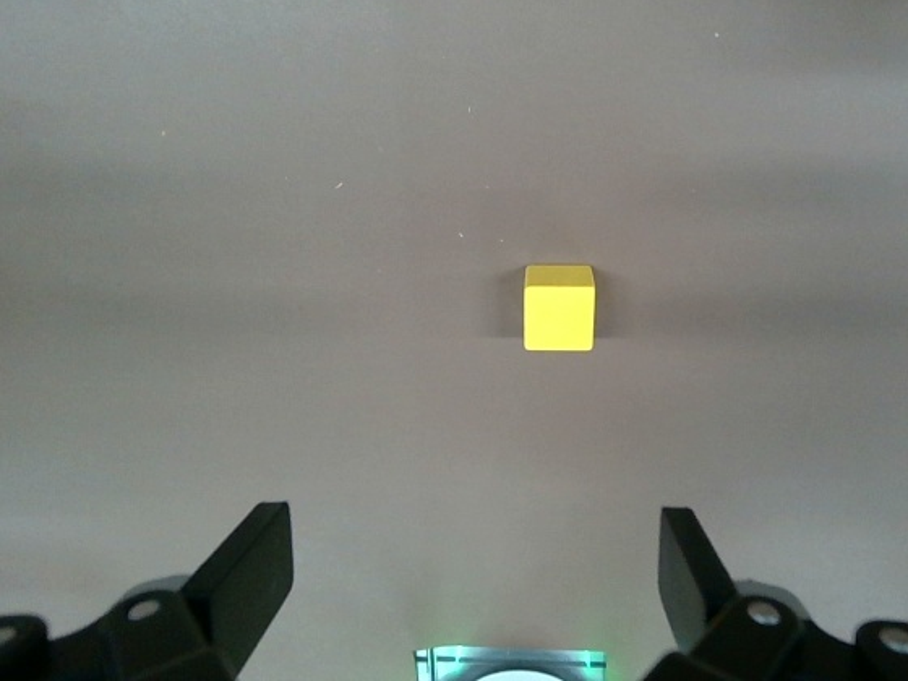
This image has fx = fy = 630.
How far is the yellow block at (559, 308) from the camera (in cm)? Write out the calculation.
True size: about 6.2 cm
Opposite edges: (559, 266), (559, 349)
Size in pixels = 349 - 266 = 83 px
Distance = focal length * true size / size in pixels = 630 * 6.2 / 83 = 47.1 cm
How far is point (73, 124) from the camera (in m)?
0.450
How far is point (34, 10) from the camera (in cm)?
42.3
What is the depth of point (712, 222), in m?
0.463
